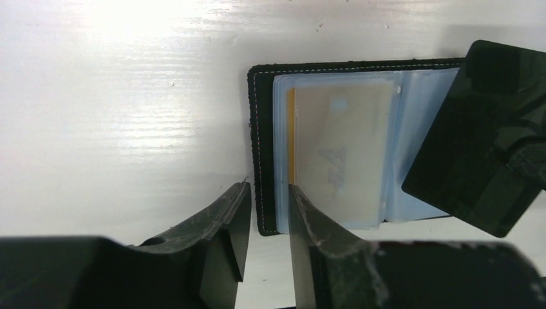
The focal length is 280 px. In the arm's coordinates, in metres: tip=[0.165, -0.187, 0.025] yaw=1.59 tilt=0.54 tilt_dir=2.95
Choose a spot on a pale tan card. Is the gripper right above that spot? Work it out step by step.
Pale tan card: at (342, 112)
Spot straight below the gripper: (266, 178)
Error right in the image ≈ 0.041 m
Error up in the image ≈ 0.038 m
Image right, in the arm's axes = (cos(yaw), sin(yaw)) = (cos(1.59), sin(1.59)) = (-0.019, 1.000)
Image up, in the arm's axes = (-sin(yaw), cos(yaw)) = (-1.000, -0.019)
Move = error right × image right + error up × image up = 0.041 × (-0.019, 1.000) + 0.038 × (-1.000, -0.019) = (-0.039, 0.040) m
Target = tip + move = (0.165, -0.187) + (-0.039, 0.040) = (0.126, -0.147) m
Distance to move = √((-0.039)² + 0.040²) = 0.056 m
Lined up (within 0.02 m)? 0.056 ≥ 0.02, so no
